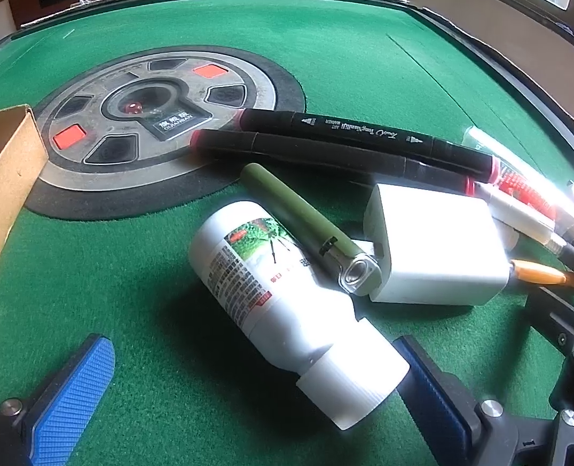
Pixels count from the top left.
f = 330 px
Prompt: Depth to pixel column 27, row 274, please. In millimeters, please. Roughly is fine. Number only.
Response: 109

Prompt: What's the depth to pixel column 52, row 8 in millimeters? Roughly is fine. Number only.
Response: 1507

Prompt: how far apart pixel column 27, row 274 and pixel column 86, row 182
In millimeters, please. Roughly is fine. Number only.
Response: 58

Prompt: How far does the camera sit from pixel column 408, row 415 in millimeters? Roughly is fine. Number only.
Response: 94

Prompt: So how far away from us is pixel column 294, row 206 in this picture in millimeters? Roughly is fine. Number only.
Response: 111

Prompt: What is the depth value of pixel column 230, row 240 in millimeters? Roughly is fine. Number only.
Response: 95

